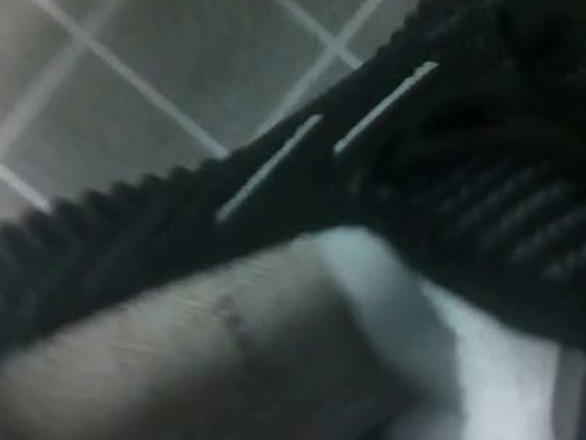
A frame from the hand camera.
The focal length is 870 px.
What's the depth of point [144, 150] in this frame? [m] 0.229
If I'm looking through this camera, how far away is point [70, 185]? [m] 0.230
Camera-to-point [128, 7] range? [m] 0.223
